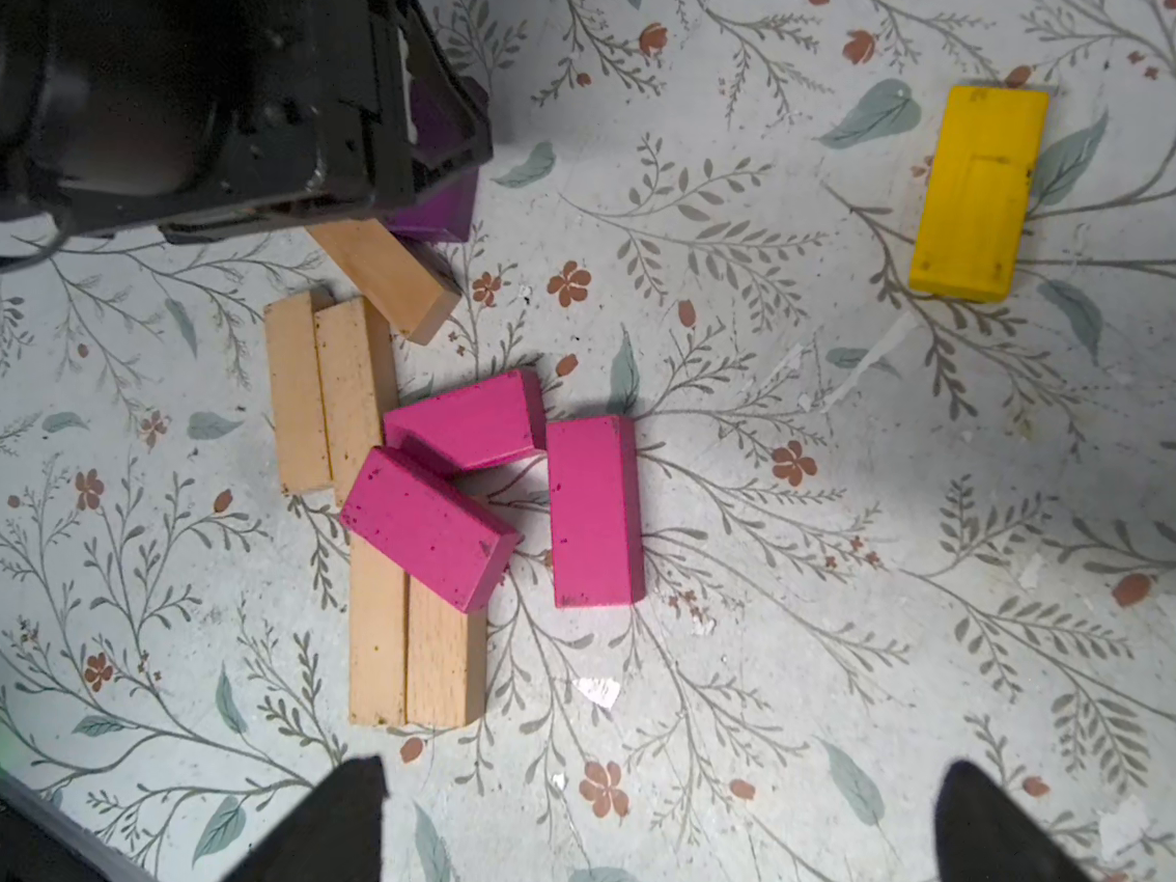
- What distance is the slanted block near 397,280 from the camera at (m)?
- about 0.274 meters
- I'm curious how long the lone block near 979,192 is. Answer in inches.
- about 2.5 inches
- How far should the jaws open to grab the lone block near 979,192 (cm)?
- about 3.0 centimeters
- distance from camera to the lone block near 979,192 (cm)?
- about 21.4 centimeters
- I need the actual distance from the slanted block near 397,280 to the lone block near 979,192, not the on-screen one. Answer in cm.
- about 21.0 centimeters
